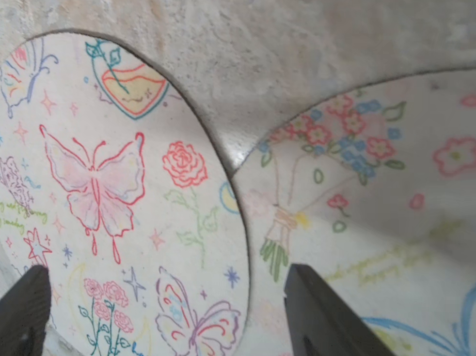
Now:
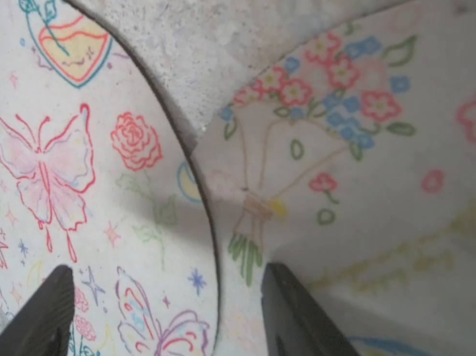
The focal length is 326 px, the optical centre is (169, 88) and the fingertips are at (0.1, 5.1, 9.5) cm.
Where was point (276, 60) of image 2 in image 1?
[303, 110]
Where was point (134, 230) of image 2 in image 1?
[177, 236]
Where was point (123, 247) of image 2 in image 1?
[167, 250]
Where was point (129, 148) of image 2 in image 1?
[178, 169]
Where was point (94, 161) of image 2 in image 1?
[145, 179]
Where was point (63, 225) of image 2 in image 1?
[109, 232]
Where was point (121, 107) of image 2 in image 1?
[174, 136]
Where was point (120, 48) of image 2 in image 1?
[175, 91]
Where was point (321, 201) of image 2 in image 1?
[336, 215]
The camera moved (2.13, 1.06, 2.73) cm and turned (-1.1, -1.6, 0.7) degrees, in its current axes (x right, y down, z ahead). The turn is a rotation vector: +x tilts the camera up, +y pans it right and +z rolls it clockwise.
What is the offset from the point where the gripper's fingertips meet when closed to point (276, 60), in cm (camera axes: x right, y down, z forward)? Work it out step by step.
In image 1: (303, 110)
Lens distortion: small, but non-square pixels can throw off triangulation
Estimated depth ≈ 8.1 cm
Right of the camera = (x - centre x) · depth / focal length = (276 - 169) · 8.1 / 326 = 2.7 cm
Down from the camera = (y - centre y) · depth / focal length = (60 - 88) · 8.1 / 326 = -0.7 cm
Offset = (right, down, depth) - fingertips = (2.7, -0.7, 8.1) - (0.1, 5.1, 9.5) = (2.6, -5.8, -1.4) cm
Between the fingers? no
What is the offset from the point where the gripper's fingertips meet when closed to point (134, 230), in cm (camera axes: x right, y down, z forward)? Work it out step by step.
In image 1: (177, 236)
Lens distortion: small
Corrected for the turn = (177, 236) rotated by (1.1, 1.6, -0.7) degrees = (188, 229)
Disparity in x = 188 - 134 = 54 px
Pixels from centre = 188 - 169 = 19 px
Depth = (focal length · move right - pixels from centre · move ahead) / disparity = (326 · 2.13 - 19 · 2.73) / 54 = (694.38 - 51.87) / 54 = 642.51 / 54 = 11.9 cm
Right of the camera ≈ -1.3 cm
Down from the camera ≈ 4.9 cm
Offset = (right, down, depth) - fingertips = (-1.3, 4.9, 11.9) - (0.1, 5.1, 9.5) = (-1.4, -0.2, 2.4) cm
Between the fingers? no
